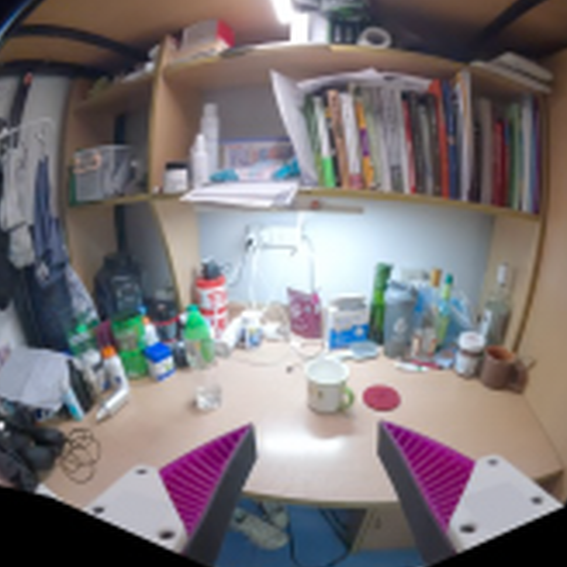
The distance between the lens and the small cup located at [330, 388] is 23.3 in.
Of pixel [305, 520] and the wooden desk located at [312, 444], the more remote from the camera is pixel [305, 520].
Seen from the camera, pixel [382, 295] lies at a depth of 34.0 in.
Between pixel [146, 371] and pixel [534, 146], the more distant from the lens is pixel [146, 371].
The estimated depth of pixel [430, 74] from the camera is 21.2 in.
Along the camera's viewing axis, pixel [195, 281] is 38.5 in out.
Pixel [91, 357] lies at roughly 25.0 in from the camera.
